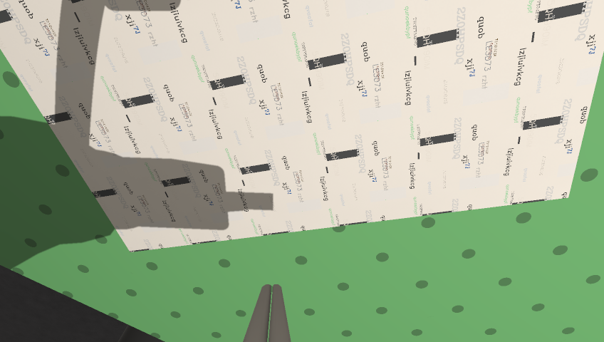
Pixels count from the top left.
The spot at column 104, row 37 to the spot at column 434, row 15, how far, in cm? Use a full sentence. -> The distance of the spot at column 104, row 37 from the spot at column 434, row 15 is about 16.3 centimetres.
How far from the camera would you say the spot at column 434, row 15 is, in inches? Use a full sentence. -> Looking through the camera, the spot at column 434, row 15 is about 5.6 inches away.
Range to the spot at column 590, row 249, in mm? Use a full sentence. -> The spot at column 590, row 249 sits 203 millimetres from the camera.
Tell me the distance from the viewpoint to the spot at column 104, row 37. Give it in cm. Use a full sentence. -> The spot at column 104, row 37 appears at a camera distance of 15.7 centimetres.
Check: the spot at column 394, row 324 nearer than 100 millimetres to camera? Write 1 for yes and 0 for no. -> 0
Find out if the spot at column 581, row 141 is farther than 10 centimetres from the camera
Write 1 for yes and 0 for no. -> 1
